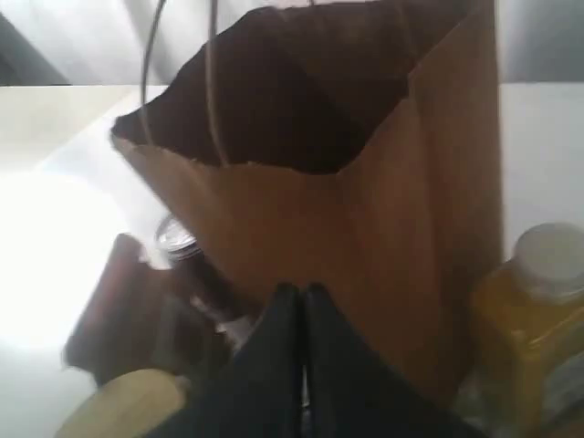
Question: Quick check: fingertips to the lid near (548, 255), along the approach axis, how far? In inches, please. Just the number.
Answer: 5.1

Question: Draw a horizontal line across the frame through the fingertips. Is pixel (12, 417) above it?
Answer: no

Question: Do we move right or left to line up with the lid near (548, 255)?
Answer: right

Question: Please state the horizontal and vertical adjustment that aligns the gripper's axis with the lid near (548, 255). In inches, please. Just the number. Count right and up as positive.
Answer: [5.9, -1.9]

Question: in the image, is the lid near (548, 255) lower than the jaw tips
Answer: no

